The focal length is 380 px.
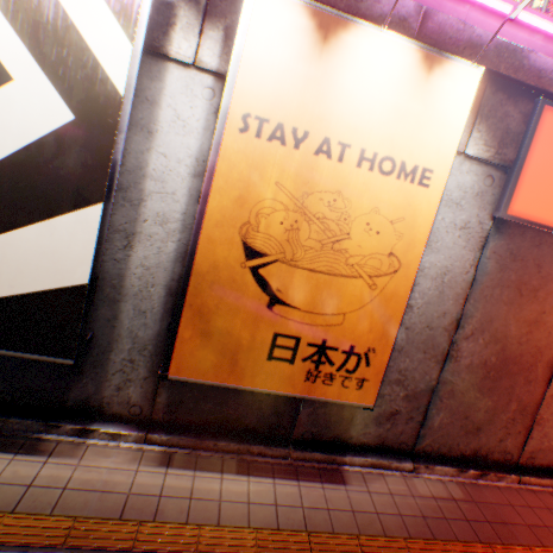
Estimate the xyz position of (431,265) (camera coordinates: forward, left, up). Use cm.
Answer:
(530, -225, 17)

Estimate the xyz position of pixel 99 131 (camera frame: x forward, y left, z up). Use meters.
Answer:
(3.87, 1.74, 1.46)

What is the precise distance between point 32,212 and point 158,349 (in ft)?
7.31

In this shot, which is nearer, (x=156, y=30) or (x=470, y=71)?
(x=470, y=71)

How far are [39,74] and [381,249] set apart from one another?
154 inches

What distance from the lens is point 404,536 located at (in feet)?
16.2

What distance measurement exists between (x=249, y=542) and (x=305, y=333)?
230cm

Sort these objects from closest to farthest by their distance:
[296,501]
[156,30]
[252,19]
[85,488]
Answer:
[252,19], [156,30], [85,488], [296,501]

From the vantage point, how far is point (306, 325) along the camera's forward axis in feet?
15.3

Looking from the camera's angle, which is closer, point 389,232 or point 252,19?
point 252,19

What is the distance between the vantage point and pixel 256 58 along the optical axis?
376 centimetres

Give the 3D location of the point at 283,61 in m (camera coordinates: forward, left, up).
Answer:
(3.78, -0.08, 2.25)

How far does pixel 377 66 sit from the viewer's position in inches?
151

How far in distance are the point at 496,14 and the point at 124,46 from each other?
4.78 meters

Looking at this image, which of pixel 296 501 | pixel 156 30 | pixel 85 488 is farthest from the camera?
pixel 296 501

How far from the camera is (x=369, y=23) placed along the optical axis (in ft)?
13.6

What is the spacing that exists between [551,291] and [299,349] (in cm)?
414

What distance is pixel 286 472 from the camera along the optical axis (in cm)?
556

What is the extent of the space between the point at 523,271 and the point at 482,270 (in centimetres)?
70

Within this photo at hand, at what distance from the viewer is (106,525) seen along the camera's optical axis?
14.4 feet

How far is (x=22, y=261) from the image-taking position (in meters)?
4.19

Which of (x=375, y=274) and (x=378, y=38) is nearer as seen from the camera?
(x=378, y=38)

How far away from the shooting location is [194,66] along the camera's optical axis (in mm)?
4349
